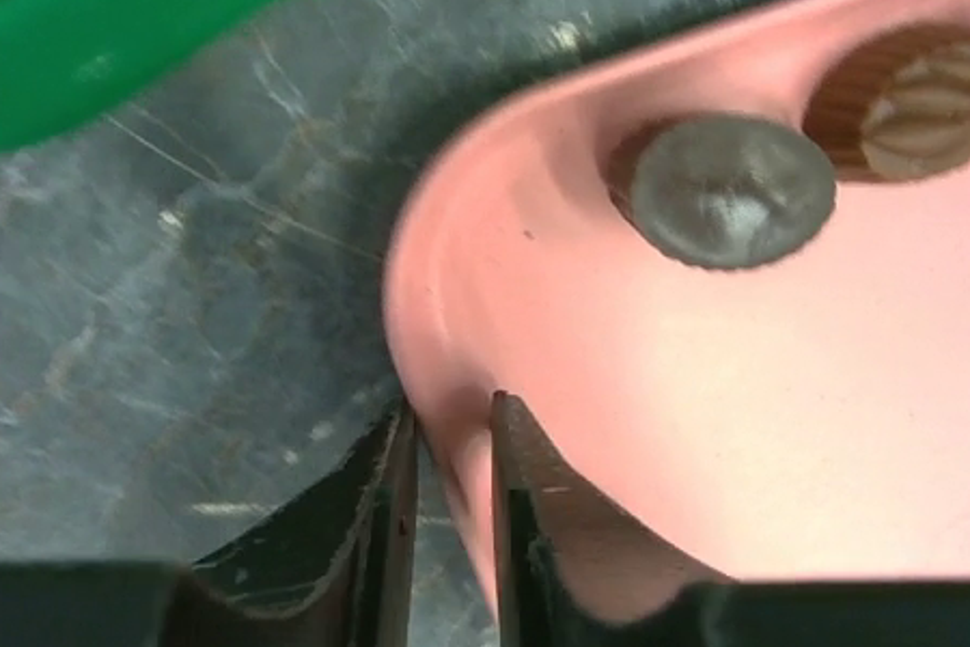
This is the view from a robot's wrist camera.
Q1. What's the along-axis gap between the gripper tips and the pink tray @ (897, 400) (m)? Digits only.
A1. 0.014

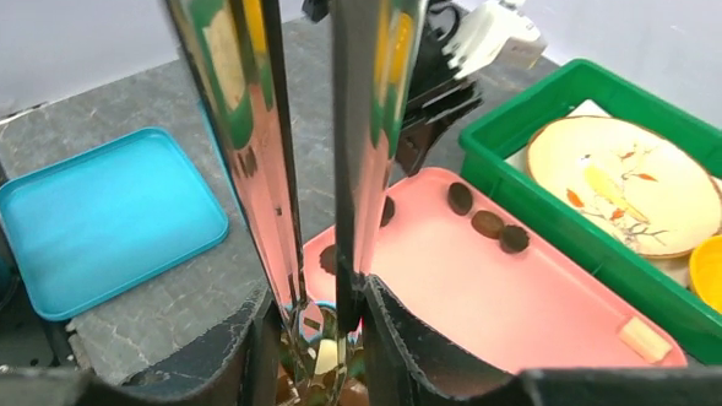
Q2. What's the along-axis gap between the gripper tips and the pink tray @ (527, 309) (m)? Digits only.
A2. 0.139

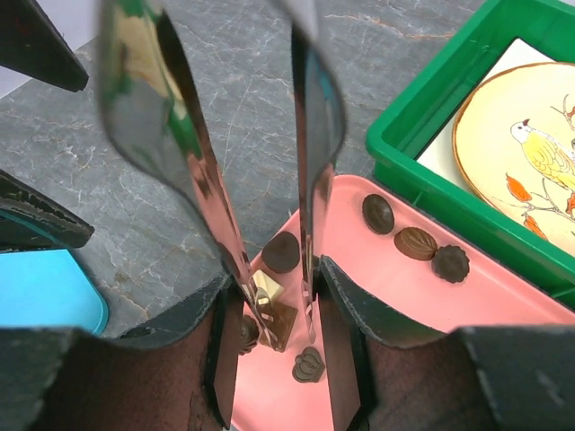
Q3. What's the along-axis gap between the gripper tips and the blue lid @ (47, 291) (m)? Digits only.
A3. 0.067

